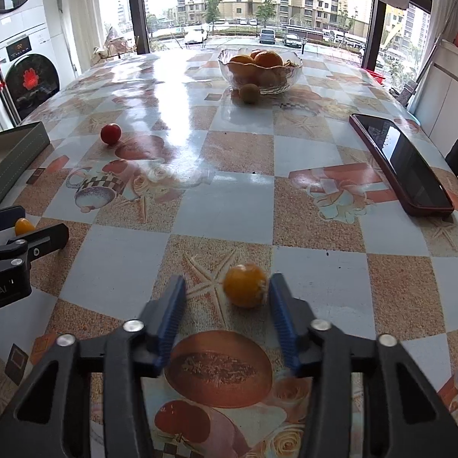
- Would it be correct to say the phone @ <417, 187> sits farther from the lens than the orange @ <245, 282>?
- yes
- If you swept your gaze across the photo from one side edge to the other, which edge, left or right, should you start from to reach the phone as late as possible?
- left
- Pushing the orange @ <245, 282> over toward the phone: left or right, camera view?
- right
